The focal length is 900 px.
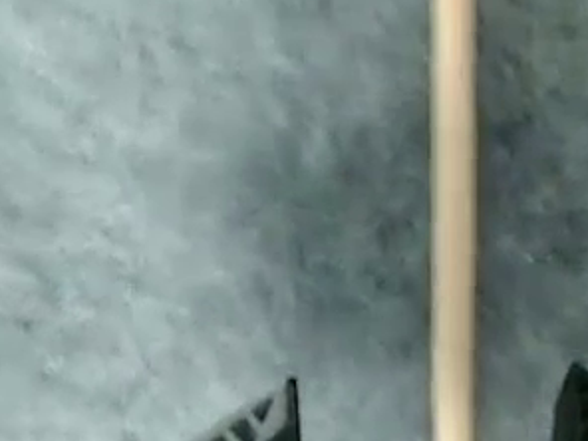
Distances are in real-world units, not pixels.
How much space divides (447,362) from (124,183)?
0.055 metres

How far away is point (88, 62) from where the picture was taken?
0.135 metres

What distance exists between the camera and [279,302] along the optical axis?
135mm

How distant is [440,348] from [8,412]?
69 millimetres

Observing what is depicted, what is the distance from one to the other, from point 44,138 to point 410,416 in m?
0.069

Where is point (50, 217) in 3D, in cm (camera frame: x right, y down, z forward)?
(-3.6, 0.0, 14.0)

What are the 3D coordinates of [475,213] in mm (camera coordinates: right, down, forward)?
(26, -1, 129)

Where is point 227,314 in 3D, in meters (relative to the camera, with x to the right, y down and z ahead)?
(-0.010, 0.014, 0.137)

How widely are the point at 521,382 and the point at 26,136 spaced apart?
8.2 centimetres

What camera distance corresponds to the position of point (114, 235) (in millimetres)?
138

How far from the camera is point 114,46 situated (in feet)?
0.439

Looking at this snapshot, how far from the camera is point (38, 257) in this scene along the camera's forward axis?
14.2 cm

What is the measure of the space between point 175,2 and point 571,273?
0.068 meters

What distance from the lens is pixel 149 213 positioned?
13.6 cm

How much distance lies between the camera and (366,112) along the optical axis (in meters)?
0.129

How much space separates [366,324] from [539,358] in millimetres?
26

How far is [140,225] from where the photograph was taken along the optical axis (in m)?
0.137

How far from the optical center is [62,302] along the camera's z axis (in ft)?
0.466
